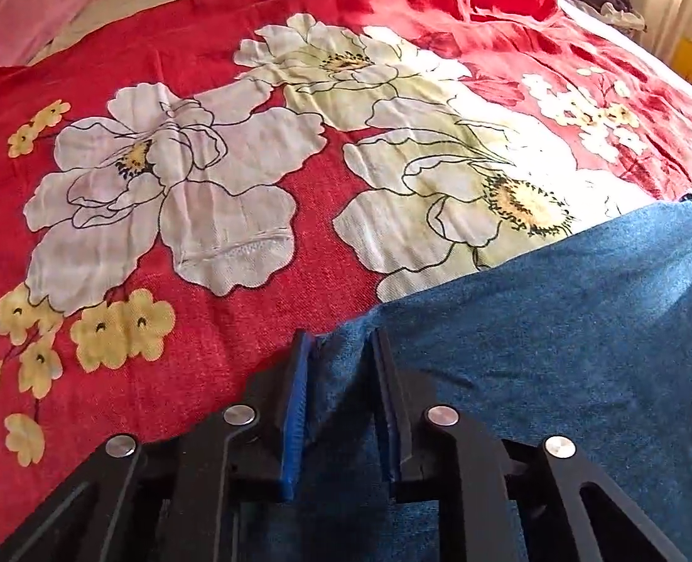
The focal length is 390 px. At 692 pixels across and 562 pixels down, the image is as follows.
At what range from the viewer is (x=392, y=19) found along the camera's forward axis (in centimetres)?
27.1

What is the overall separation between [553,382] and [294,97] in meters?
0.184

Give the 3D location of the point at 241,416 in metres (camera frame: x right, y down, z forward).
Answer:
(-0.022, 0.029, 0.077)

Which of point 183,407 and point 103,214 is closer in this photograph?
point 183,407

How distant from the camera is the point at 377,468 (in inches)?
3.74

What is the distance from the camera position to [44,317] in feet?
0.405

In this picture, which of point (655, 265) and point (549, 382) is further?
point (655, 265)

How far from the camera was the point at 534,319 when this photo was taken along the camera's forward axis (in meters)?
0.117

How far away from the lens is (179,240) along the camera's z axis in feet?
0.463

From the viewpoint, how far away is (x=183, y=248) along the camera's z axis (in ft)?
0.456

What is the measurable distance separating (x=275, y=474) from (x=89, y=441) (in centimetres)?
8.3

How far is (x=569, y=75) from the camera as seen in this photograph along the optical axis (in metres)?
0.240

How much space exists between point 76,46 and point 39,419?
14.32 inches

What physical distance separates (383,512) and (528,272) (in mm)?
93

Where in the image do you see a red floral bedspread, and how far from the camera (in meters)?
(210, 162), 0.163 meters

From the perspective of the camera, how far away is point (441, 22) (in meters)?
0.281

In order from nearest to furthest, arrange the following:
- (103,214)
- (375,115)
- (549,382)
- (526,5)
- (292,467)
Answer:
(292,467) < (549,382) < (103,214) < (375,115) < (526,5)

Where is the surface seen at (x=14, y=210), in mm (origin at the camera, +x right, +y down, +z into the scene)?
(-180, -34, 150)
